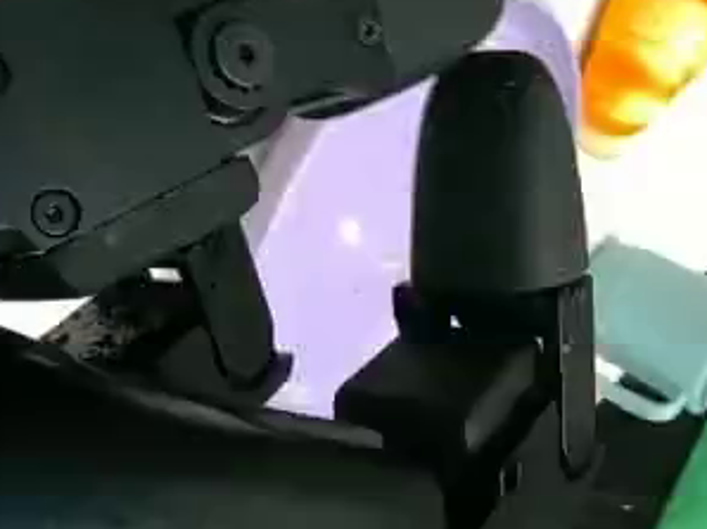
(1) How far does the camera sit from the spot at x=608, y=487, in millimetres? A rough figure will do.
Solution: 922
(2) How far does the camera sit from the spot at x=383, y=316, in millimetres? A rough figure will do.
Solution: 384
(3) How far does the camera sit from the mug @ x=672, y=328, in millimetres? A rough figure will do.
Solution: 511
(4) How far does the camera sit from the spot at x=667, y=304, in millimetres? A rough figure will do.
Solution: 518
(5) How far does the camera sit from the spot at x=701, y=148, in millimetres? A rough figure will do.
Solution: 628
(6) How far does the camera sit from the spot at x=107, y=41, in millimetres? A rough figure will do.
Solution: 78
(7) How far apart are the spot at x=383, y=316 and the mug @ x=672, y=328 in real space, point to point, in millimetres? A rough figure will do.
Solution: 212
